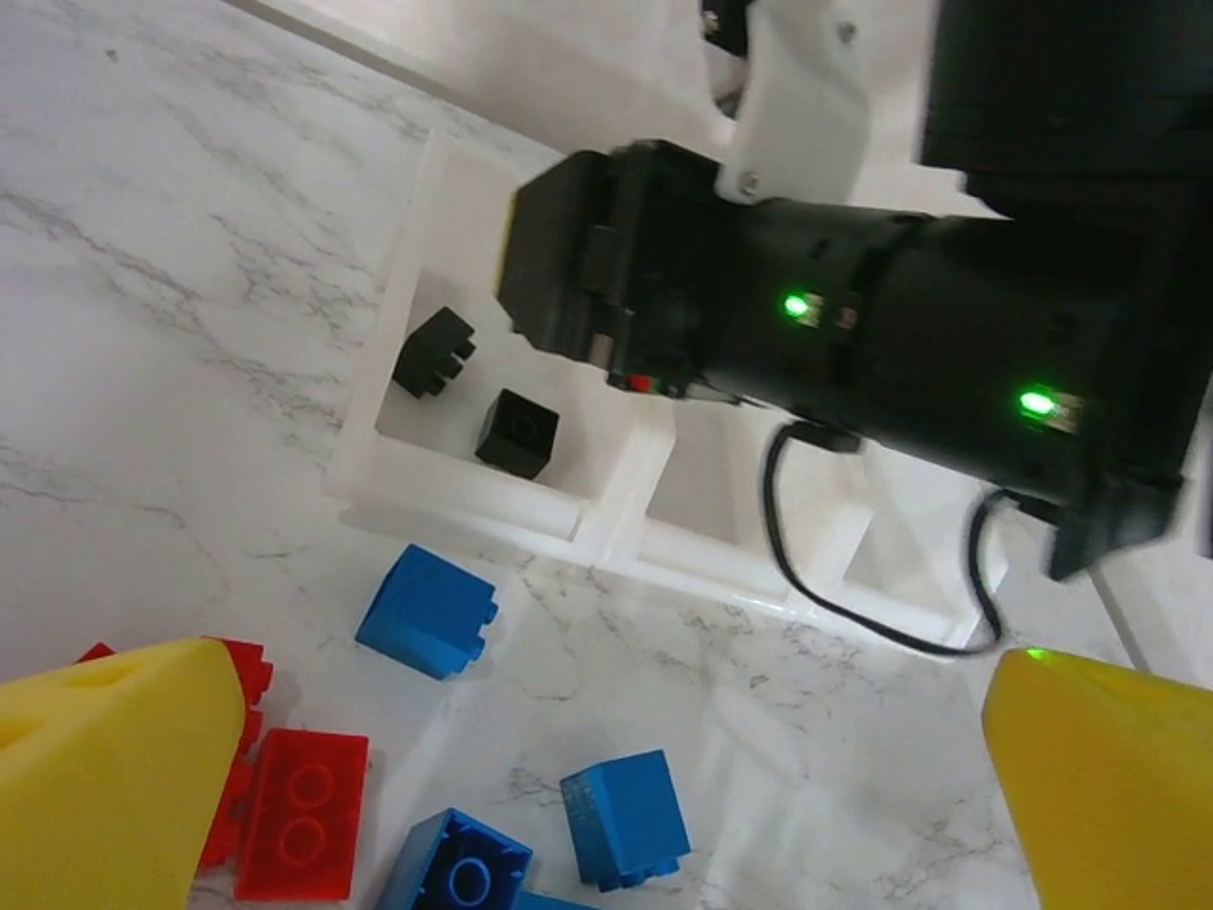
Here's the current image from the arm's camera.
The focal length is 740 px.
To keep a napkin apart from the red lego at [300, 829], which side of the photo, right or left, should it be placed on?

right

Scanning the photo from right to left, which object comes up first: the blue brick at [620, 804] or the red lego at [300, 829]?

the blue brick

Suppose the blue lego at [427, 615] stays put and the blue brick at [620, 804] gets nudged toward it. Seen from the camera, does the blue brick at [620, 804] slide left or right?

left

